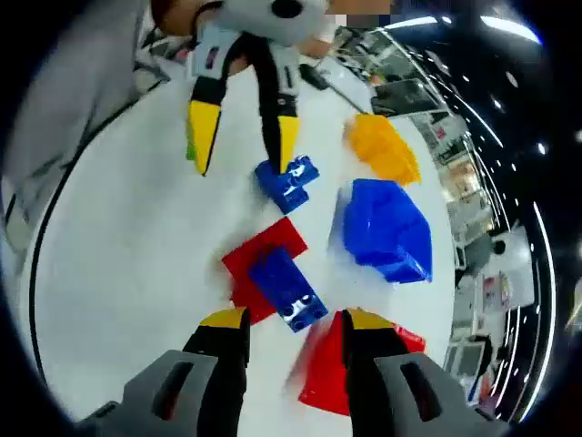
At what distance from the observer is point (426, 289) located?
408mm

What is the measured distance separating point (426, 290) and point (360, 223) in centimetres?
37.7

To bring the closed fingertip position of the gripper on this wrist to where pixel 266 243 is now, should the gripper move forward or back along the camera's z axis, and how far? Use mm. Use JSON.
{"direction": "forward", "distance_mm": 25}

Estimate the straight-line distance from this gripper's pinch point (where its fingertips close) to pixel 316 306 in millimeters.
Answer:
8

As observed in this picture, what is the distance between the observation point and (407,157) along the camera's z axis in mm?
405

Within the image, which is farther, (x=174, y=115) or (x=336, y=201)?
(x=336, y=201)

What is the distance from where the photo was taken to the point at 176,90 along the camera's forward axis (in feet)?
0.599

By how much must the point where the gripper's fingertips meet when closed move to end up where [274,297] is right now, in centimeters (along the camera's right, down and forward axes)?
(-2.6, -0.1, 0.0)

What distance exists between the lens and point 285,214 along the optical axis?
21.5cm

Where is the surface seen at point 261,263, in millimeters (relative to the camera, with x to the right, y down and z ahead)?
(-26, 33, 140)

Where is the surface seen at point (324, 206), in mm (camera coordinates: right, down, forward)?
(39, -19, 263)

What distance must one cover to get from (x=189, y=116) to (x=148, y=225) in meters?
0.102

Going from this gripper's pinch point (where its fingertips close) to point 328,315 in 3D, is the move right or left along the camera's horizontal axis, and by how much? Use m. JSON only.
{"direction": "right", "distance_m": 0.029}

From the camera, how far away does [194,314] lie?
0.135 m

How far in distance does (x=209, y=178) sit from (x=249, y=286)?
11.5 centimetres

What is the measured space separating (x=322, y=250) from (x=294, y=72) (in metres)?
0.201

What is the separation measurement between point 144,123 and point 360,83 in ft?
2.615

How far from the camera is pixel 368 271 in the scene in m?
0.277

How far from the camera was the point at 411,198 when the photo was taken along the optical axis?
0.497 m

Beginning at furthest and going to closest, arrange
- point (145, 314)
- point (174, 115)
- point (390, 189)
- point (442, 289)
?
point (442, 289)
point (390, 189)
point (174, 115)
point (145, 314)

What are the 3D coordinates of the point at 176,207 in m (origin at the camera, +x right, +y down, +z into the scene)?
(-0.110, -0.012, 0.154)

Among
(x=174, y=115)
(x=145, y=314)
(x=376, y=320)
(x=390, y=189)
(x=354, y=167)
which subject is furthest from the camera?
(x=354, y=167)

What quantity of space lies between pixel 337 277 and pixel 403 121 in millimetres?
1126

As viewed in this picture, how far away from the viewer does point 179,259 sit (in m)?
0.143

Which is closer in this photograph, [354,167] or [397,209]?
[397,209]

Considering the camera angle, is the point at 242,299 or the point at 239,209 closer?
the point at 242,299

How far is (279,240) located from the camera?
15.5cm
